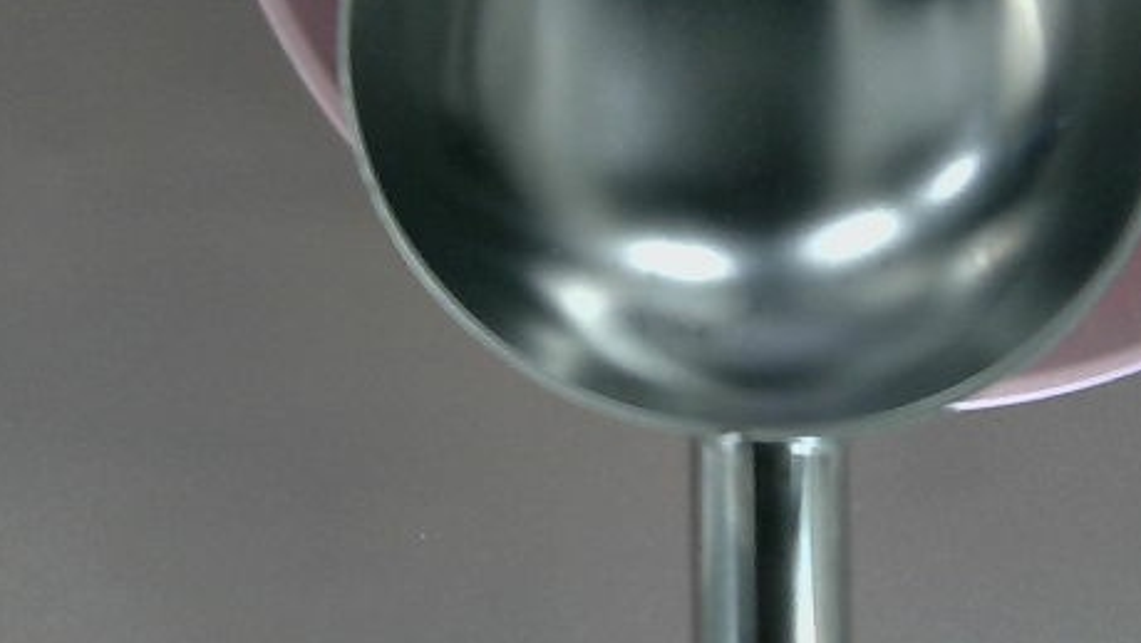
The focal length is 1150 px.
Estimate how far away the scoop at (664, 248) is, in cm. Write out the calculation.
Actual size: about 8.2 cm
Edges: (403, 248), (1122, 248)
Size in pixels = 1122 - 403 = 719 px
Distance from the camera = focal length * actual size / size in pixels = 1150 * 8.2 / 719 = 13.1 cm
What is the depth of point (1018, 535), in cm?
26.4
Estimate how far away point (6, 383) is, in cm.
25.8
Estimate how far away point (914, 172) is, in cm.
14.1
